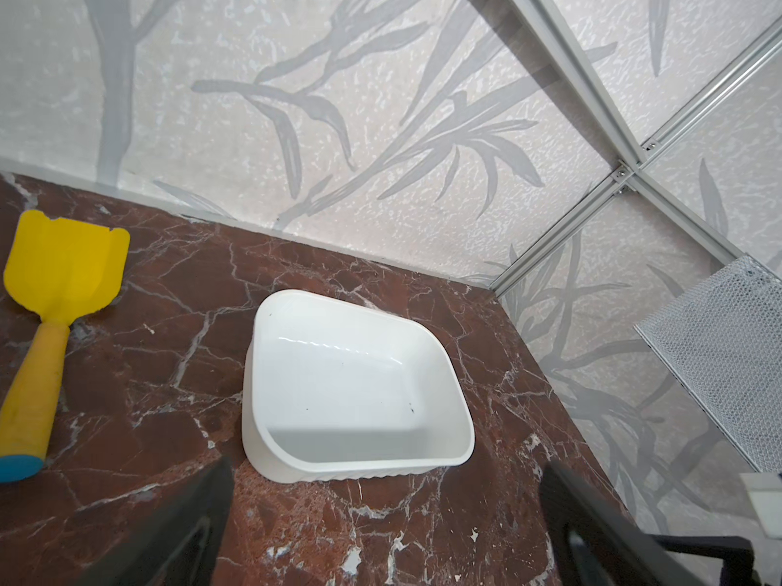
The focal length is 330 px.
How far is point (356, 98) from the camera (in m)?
0.411
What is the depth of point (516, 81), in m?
0.477
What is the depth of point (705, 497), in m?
0.568
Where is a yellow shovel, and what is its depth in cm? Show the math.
Pixel: (65, 263)
Endpoints: (20, 479), (74, 221)
Apparent size = √((74 − 20)² + (479 − 221)²) = 264 px
Real size ≈ 19.7 cm
Depth = focal length × real size ÷ apparent size = 330 × 19.7 ÷ 264 = 24.6 cm
